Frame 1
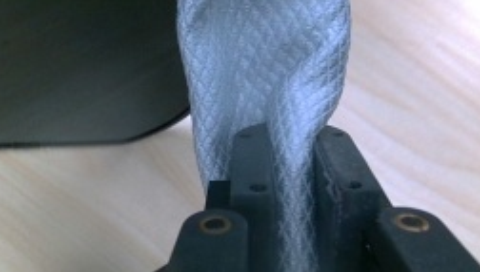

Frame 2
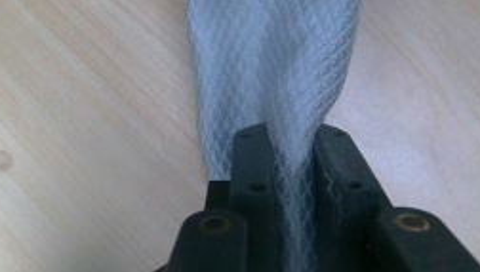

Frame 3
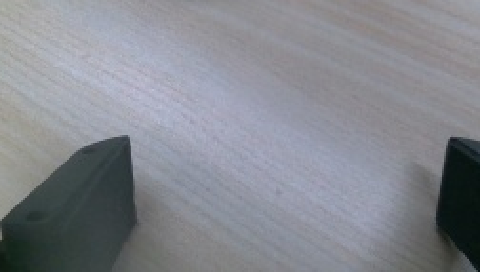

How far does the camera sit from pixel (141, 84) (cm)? 11.9 cm
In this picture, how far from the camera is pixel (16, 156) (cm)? 11.2 cm
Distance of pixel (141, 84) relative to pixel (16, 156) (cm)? 3.9 cm
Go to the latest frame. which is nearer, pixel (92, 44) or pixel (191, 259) pixel (191, 259)
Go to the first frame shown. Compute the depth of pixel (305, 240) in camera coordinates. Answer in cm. 8.8 cm
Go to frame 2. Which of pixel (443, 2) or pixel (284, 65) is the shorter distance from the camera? pixel (284, 65)
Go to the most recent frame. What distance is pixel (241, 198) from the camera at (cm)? 10.7 cm
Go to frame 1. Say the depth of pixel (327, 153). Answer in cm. 8.7 cm
